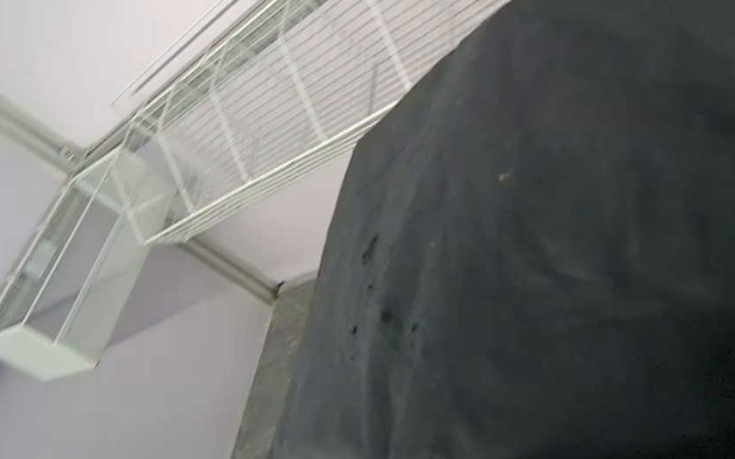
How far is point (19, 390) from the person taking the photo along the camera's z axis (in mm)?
805

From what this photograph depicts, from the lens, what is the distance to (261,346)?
108.6 centimetres

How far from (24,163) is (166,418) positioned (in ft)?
1.354

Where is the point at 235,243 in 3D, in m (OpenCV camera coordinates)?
(-0.225, 0.019, 1.022)

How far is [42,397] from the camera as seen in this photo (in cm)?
82.2

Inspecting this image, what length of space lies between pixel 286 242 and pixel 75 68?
15.65 inches

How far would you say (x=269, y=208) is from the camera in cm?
92.7

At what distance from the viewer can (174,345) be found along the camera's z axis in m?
0.974

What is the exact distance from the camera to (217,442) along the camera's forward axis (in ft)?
3.223

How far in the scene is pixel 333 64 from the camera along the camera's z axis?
676mm

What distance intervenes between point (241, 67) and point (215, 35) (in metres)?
0.048

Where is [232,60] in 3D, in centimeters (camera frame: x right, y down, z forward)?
(-15.6, -18.5, 68.2)

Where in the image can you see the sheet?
(671, 276)

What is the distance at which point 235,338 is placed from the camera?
105.4 cm
